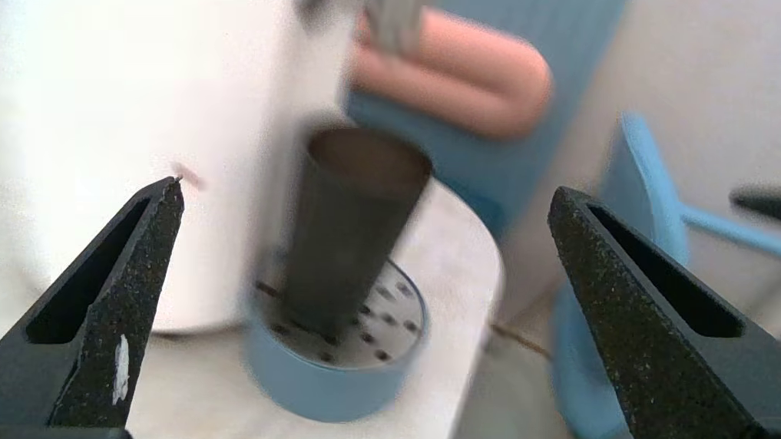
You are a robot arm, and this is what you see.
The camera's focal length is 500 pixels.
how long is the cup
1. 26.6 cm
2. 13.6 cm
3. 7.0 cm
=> 2
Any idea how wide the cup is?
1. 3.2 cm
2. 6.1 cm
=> 2
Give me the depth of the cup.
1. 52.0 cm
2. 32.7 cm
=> 2
